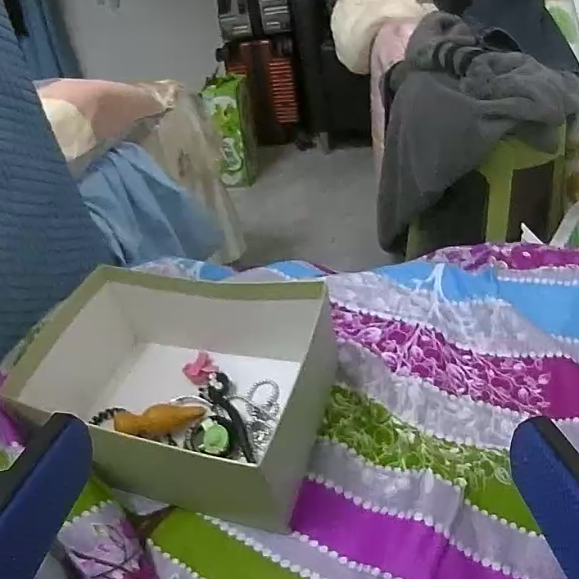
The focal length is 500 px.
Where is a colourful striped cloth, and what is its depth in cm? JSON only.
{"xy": [415, 578], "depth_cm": 29.9}
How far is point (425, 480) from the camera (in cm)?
35.5
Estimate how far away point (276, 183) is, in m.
1.661
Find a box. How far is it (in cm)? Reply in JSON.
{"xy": [224, 94], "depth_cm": 147.4}
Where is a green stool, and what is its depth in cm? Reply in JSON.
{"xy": [511, 156], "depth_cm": 78.9}
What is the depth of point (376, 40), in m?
1.182
